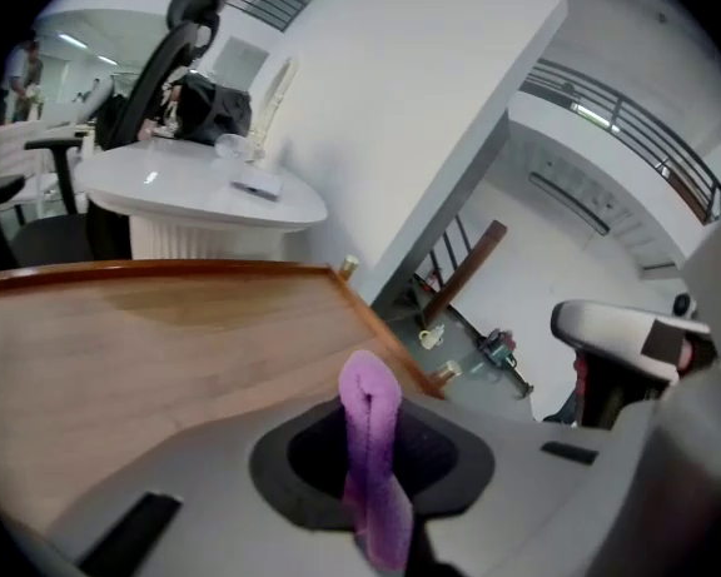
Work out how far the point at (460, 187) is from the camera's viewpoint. about 46.6 cm
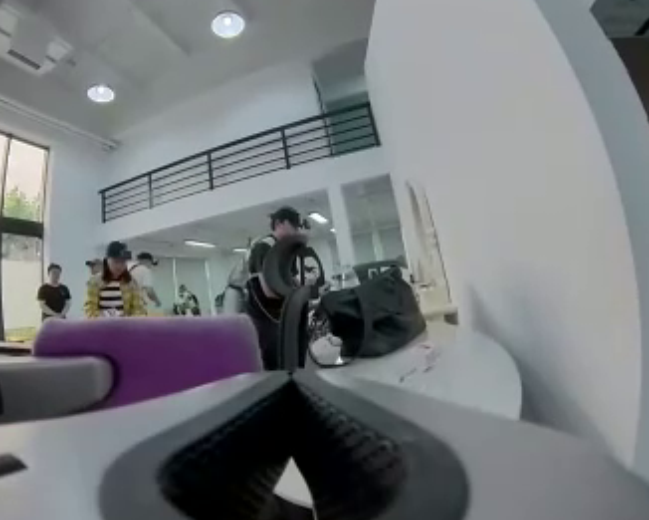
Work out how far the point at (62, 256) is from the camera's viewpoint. about 423.0 cm
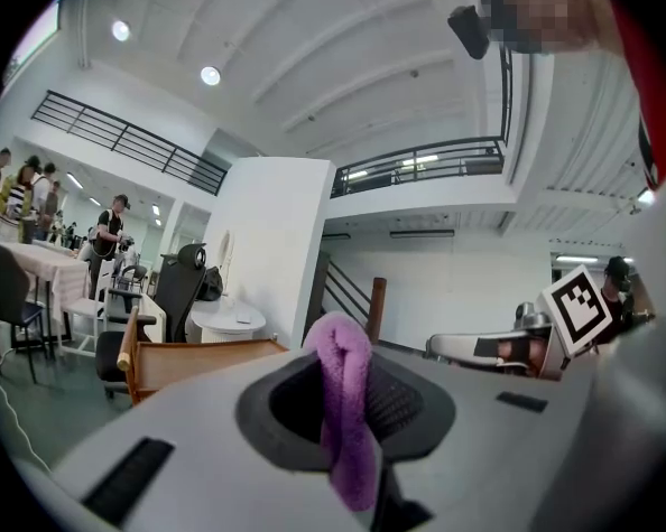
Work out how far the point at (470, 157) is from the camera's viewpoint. about 189.5 cm
